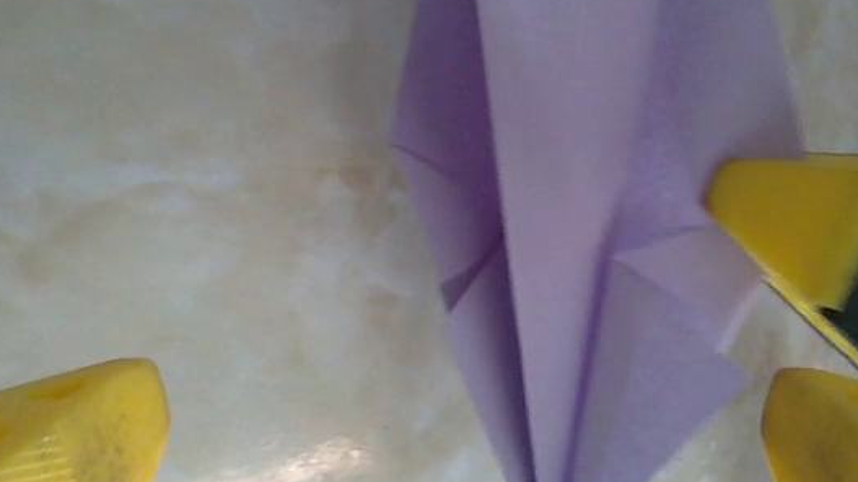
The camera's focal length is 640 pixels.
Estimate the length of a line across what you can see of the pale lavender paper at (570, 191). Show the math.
True size ≈ 10.4 cm
Edges: (426, 233), (797, 126)
Size in pixels = √((797 − 426)² + (233 − 126)²) = 386 px
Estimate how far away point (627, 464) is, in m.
0.148
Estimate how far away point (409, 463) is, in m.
0.193
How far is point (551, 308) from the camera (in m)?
0.150
